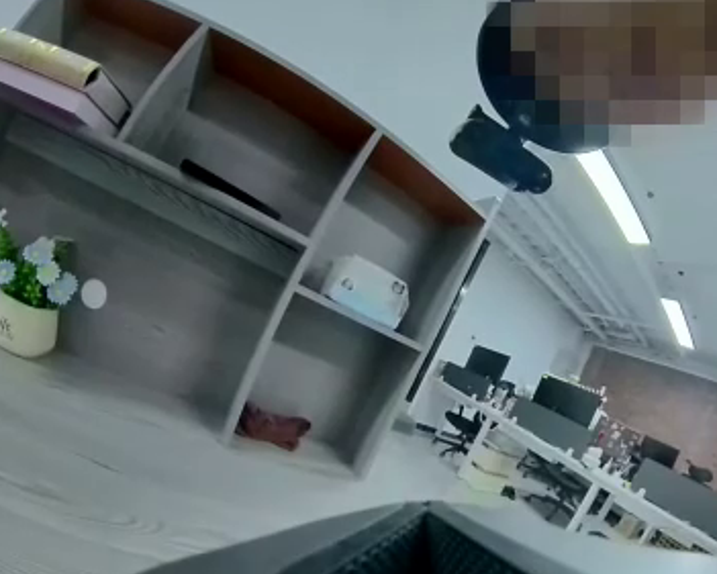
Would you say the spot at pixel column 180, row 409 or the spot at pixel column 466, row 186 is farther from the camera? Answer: the spot at pixel column 466, row 186
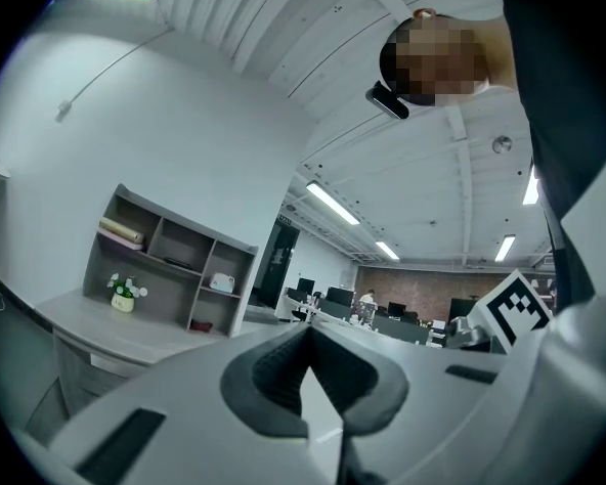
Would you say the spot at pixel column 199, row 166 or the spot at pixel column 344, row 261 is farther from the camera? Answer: the spot at pixel column 344, row 261
